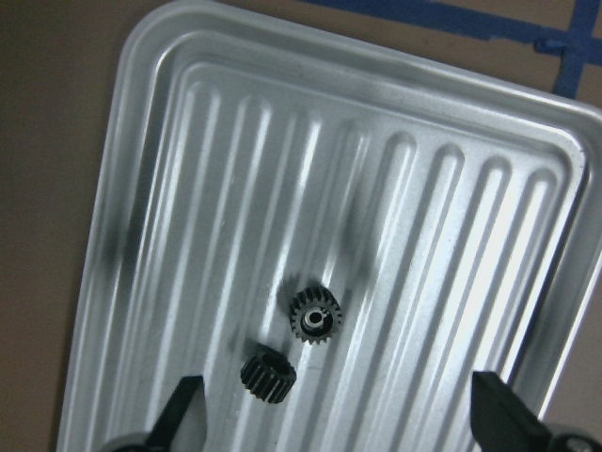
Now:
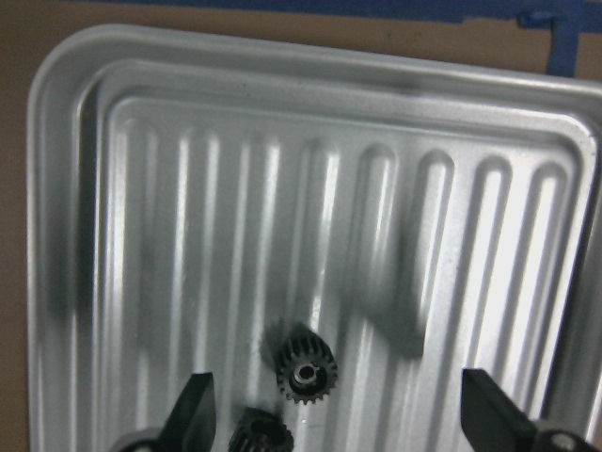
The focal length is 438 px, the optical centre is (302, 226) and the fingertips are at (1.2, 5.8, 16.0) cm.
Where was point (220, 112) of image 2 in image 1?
[276, 86]
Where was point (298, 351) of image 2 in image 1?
[311, 297]
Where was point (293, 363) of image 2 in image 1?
[306, 306]
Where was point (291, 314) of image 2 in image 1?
[308, 267]
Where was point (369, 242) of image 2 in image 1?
[383, 214]
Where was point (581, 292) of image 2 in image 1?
[556, 282]
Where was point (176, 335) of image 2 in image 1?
[208, 272]
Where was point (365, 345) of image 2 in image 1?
[366, 302]
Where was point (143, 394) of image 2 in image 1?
[171, 319]
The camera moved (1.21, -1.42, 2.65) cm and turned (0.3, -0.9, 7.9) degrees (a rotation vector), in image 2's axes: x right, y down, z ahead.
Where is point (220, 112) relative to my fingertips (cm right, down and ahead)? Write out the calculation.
Match in image 1: (276, 86)
Lens distortion: small
Corrected for the turn = (276, 86) rotated by (-0.3, 0.9, -7.9) degrees = (264, 93)
Shift in x = 264 - 220 = 44 px
Pixels from centre = 264 - 302 = -38 px
Depth = (focal length * move right - pixels from centre * move ahead) / shift = (438 * 1.21 - (-38) * 2.65) / 44 = (529.98 - (-100.7)) / 44 = 630.68 / 44 = 14.3 cm
Right of the camera = (x - centre x) * depth / focal length = (220 - 302) * 14.3 / 438 = -2.7 cm
Down from the camera = (y - centre y) * depth / focal length = (112 - 226) * 14.3 / 438 = -3.7 cm
Offset = (right, down, depth) - fingertips = (-2.7, -3.7, 14.3) - (1.2, 5.8, 16.0) = (-3.9, -9.5, -1.7) cm
Between the fingers? no
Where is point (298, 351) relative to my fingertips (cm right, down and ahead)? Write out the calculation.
Match in image 1: (311, 297)
Lens distortion: small
Corrected for the turn = (311, 297) rotated by (-0.3, 0.9, -7.9) degrees = (328, 297)
Shift in y = 297 - 351 = -54 px
Pixels from centre = 297 - 226 = 71 px
Depth = (focal length * move down - pixels from centre * move ahead) / shift = (438 * (-1.42) - 71 * 2.65) / (-54) = (-621.96 - 188.15) / (-54) = -810.11 / (-54) = 15.0 cm
Right of the camera = (x - centre x) * depth / focal length = (298 - 302) * 15.0 / 438 = -0.1 cm
Down from the camera = (y - centre y) * depth / focal length = (351 - 226) * 15.0 / 438 = 4.3 cm
Offset = (right, down, depth) - fingertips = (-0.1, 4.3, 15.0) - (1.2, 5.8, 16.0) = (-1.3, -1.5, -1.0) cm
Between the fingers? maybe
